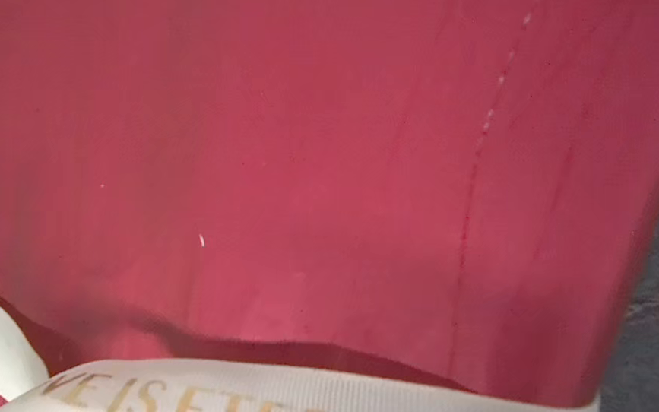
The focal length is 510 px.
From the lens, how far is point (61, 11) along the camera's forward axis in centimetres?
15.4

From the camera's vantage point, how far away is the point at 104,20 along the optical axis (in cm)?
14.8

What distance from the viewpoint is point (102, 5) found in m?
0.15

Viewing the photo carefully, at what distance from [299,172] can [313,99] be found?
0.050 ft

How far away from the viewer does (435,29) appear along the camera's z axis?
0.11 meters

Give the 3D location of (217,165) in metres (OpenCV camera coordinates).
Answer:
(-0.028, -0.009, 0.128)

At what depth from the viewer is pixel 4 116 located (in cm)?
15.8

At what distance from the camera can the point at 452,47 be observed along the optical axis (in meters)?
0.11

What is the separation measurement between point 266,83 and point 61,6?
0.248 ft

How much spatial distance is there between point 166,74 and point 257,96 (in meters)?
0.03

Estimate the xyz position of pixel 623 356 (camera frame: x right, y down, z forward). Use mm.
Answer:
(79, 39, 138)

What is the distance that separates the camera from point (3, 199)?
0.508ft

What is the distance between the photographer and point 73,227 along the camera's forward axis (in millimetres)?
144

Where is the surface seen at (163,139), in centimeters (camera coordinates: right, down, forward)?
(-4.4, -1.6, 13.5)

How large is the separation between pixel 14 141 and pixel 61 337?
59mm

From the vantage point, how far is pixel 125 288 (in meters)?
0.13
